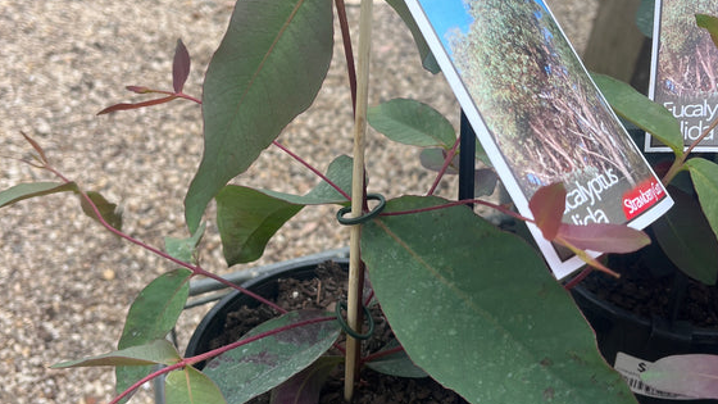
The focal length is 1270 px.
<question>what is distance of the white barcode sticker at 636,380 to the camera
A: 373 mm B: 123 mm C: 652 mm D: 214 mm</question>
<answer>C</answer>
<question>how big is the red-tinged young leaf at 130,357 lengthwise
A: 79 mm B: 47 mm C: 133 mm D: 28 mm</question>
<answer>B</answer>
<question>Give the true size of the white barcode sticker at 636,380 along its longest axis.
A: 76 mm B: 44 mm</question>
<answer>B</answer>
